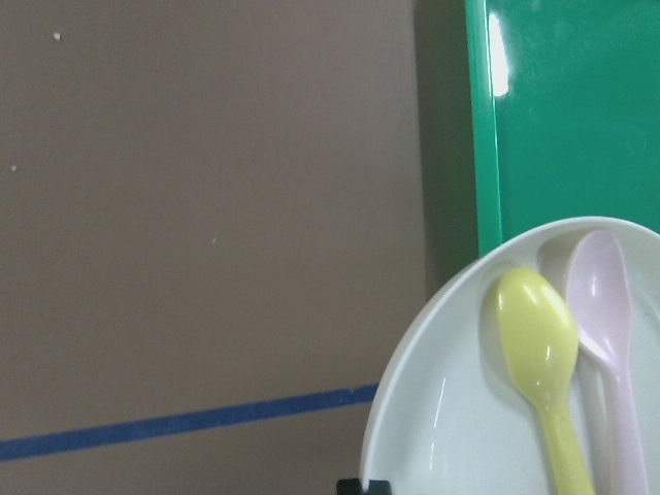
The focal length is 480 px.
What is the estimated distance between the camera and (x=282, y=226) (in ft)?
0.896

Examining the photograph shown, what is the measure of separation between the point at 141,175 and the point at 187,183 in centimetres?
2.4

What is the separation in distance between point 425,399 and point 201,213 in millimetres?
159

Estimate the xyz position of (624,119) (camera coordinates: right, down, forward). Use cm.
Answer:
(20.0, -8.9, 32.4)

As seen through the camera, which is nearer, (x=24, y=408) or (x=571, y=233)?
(x=571, y=233)

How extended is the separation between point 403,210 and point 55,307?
19.8 cm

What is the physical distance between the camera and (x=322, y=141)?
0.281 meters

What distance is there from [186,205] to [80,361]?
97mm

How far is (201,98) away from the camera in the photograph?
266mm

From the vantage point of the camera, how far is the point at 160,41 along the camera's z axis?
0.263 metres

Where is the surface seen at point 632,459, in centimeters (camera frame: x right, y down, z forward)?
(12.0, 8.3, 18.8)

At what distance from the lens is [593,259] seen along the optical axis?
188 millimetres

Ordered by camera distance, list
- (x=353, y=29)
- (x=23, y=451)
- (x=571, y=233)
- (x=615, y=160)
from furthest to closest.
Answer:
1. (x=615, y=160)
2. (x=353, y=29)
3. (x=23, y=451)
4. (x=571, y=233)

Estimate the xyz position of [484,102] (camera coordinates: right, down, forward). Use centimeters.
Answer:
(8.6, -8.2, 26.8)

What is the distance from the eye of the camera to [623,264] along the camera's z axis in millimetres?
189

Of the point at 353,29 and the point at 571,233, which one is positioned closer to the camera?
the point at 571,233

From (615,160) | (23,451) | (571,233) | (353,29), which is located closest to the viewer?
(571,233)

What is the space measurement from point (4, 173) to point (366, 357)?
21.7 cm

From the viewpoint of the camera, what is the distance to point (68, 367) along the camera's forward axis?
246mm

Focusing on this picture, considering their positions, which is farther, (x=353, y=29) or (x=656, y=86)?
(x=656, y=86)

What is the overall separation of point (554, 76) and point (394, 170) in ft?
0.427

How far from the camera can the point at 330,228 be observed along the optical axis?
279 mm

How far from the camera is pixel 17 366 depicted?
24.1cm
